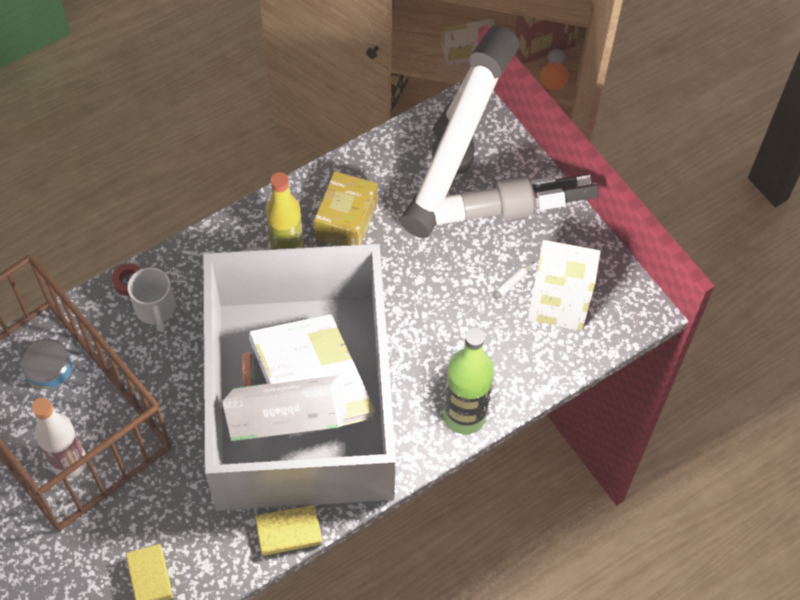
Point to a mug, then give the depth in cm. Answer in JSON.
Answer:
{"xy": [152, 296], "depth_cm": 261.0}

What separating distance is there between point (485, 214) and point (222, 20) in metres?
1.779

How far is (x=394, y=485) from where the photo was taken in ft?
7.802

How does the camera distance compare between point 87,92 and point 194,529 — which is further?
point 87,92

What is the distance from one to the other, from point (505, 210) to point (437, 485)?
1071 mm

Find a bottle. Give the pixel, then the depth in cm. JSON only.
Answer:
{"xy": [468, 386], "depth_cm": 232.7}

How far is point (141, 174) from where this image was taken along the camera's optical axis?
3.847m

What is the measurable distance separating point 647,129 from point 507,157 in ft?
4.181

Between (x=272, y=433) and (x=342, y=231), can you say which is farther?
(x=342, y=231)

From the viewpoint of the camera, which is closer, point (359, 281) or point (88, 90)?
point (359, 281)

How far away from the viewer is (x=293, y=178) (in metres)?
2.739

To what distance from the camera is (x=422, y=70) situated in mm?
3628

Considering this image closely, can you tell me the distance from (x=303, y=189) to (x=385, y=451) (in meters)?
0.605

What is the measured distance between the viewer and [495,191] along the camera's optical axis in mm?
2569

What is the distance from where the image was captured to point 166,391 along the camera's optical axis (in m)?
2.526

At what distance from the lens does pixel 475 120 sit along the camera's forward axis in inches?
97.34

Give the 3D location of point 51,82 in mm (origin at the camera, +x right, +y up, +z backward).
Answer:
(-961, 600, -3986)

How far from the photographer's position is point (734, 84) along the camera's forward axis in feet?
13.170

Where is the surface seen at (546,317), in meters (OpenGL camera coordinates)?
(0.261, -0.031, -2.577)
